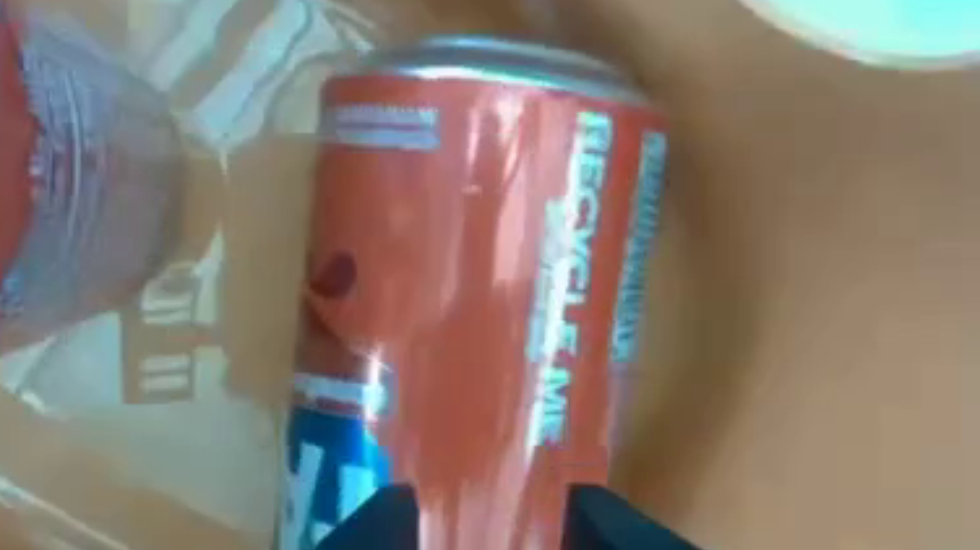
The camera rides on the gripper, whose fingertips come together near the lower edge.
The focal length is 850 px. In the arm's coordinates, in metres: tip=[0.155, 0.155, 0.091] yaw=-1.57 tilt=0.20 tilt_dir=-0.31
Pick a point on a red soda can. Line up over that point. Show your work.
Red soda can: at (473, 400)
Going straight down, the gripper lands at: (440, 479)
Offset right in the image ≈ 0.005 m
Offset up in the image ≈ 0.012 m
Image right, in the arm's axes = (cos(yaw), sin(yaw)) = (cos(-1.57), sin(-1.57)) = (0.001, -1.000)
Image up, in the arm's axes = (-sin(yaw), cos(yaw)) = (1.000, 0.001)
Move = offset right · image right + offset up · image up = 0.005 · (0.001, -1.000) + 0.012 · (1.000, 0.001) = (0.012, -0.005) m
Goal = tip + move = (0.155, 0.155) + (0.012, -0.005) = (0.167, 0.150) m
Length of the move = √(0.012² + (-0.005)²) = 0.013 m
Lined up before moving (within 0.02 m)? 0.013 < 0.02, so yes
